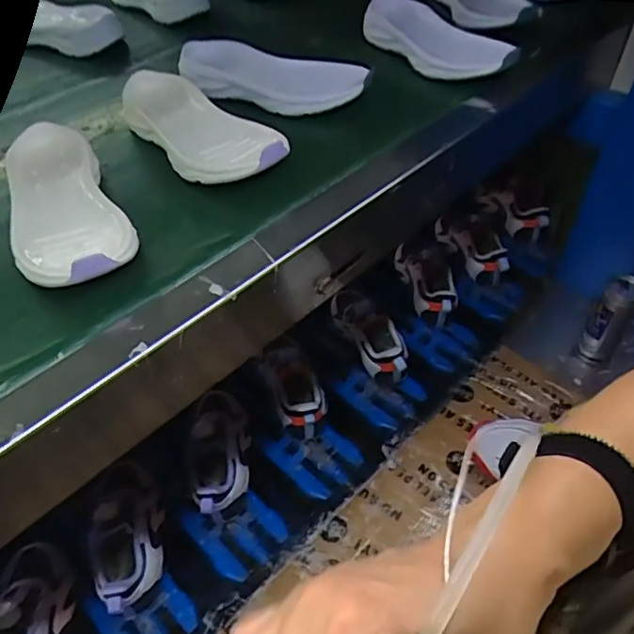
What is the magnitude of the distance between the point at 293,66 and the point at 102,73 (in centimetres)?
21.7

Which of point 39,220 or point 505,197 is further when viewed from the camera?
point 505,197

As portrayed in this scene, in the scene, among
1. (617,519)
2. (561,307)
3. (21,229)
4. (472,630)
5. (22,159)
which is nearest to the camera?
(472,630)

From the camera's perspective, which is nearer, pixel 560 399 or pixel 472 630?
pixel 472 630

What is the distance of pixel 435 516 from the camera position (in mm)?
650

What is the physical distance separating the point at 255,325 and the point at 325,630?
63.8 cm

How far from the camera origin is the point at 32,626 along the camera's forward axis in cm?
54.5

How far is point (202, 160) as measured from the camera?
1.505ft

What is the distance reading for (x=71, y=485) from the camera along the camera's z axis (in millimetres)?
699

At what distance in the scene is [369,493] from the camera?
0.667 metres

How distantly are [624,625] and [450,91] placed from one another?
437mm

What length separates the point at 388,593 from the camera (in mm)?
197

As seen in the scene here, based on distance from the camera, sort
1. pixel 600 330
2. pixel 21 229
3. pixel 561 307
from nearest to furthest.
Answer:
pixel 21 229
pixel 600 330
pixel 561 307

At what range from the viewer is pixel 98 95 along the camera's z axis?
553 millimetres

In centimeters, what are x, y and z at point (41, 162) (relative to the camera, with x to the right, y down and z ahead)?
(-22.0, -12.4, 44.8)

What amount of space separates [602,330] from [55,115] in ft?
2.200

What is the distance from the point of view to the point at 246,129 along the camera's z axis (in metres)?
0.476

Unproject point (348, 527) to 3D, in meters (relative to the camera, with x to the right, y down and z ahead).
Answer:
(0.036, 0.242, 0.645)

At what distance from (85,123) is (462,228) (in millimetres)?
597

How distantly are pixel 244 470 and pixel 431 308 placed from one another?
35.7 centimetres

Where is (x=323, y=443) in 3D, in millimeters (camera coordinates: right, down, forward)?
(8, 167, 741)

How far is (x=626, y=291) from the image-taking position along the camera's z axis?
0.668 metres

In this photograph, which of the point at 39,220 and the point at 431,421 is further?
the point at 431,421
